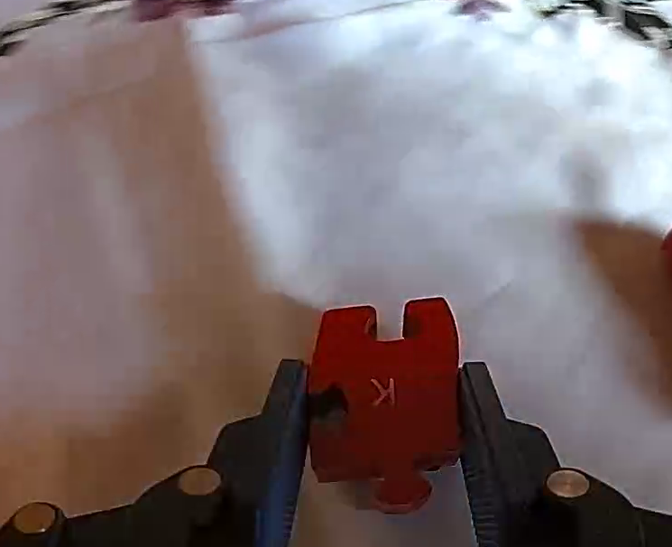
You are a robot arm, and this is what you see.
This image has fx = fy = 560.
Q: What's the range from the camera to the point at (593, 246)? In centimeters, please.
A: 15.6 cm.
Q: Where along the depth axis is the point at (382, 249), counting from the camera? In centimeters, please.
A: 15.8 cm.
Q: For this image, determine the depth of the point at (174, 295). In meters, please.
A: 0.150 m.
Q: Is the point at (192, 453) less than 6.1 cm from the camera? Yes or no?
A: No.
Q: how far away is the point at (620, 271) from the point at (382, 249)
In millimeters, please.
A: 72 mm.
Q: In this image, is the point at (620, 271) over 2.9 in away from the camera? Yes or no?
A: Yes.
